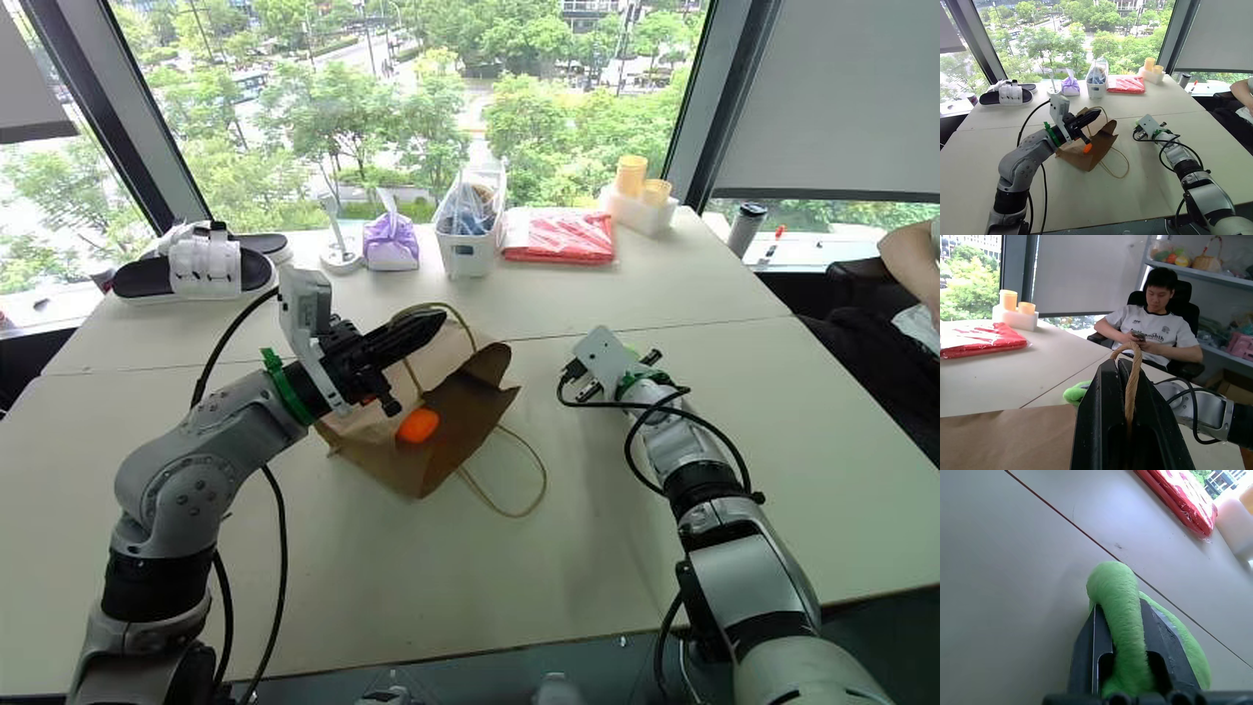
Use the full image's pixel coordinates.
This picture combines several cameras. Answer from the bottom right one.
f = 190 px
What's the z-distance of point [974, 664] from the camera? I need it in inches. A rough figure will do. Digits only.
3
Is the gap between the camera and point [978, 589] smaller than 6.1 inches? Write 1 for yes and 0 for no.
1
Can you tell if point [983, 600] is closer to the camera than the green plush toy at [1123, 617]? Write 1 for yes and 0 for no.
0
